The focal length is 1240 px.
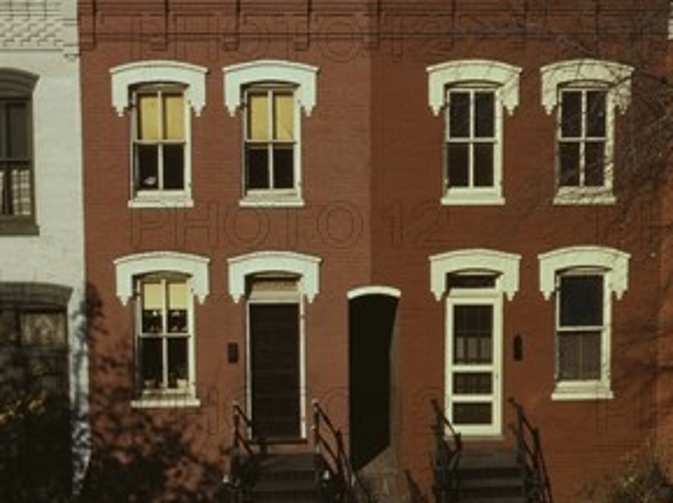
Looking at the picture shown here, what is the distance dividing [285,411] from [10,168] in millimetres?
5430

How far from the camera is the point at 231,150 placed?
724 inches

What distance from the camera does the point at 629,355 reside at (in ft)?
61.6

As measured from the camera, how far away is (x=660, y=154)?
14.9 metres

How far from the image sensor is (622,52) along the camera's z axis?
17.9 meters

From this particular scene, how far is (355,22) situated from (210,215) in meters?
3.53

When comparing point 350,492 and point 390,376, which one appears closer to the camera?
point 350,492

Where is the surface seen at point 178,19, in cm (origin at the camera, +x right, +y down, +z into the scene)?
(-229, -334, 1825)

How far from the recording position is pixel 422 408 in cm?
1868

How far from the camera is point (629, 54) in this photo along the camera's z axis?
58.1 ft

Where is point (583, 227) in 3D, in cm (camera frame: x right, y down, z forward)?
(372, -37, 1864)

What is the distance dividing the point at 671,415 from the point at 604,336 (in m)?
1.61

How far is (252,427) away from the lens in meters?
18.6

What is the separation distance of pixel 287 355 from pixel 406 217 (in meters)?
2.74

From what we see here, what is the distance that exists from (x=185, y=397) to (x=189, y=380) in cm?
26

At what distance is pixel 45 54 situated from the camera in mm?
18235

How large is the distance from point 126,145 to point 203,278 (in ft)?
7.33

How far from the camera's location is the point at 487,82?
18.5m

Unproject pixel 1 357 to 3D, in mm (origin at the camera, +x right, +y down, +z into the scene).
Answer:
(-4975, 1576, 18370)

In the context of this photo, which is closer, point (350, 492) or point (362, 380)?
point (350, 492)
